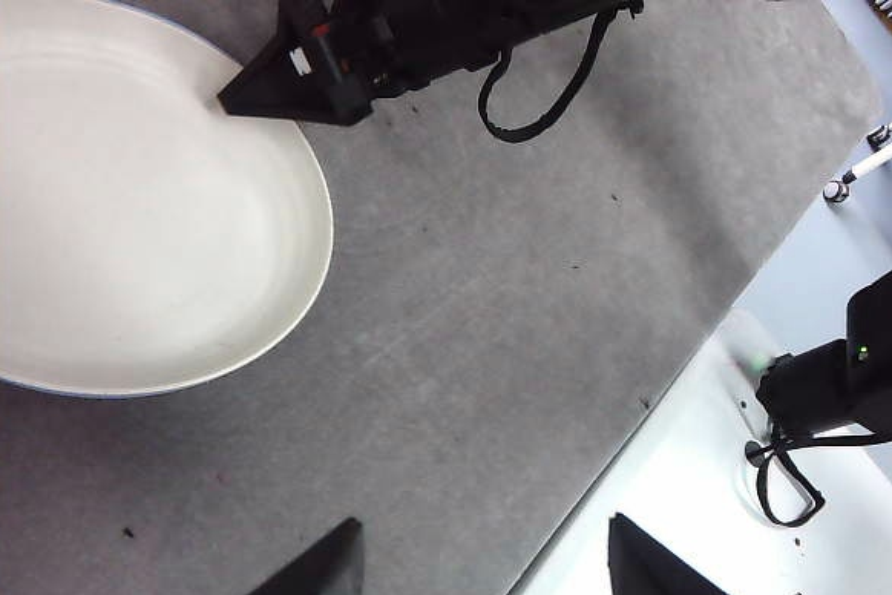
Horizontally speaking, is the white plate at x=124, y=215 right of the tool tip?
Nope
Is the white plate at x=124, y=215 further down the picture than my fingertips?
Nope
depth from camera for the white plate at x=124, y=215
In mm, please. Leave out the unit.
325
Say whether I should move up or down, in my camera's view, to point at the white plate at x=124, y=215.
up
